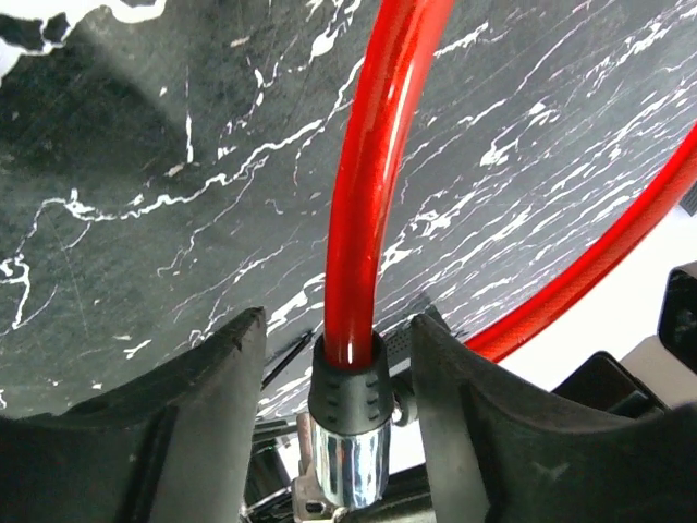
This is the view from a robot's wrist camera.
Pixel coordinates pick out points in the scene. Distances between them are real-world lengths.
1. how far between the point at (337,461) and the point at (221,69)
10.8 cm
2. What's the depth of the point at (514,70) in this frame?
18.2 cm
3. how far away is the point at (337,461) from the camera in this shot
13.1 cm
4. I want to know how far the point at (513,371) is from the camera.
73.5 cm
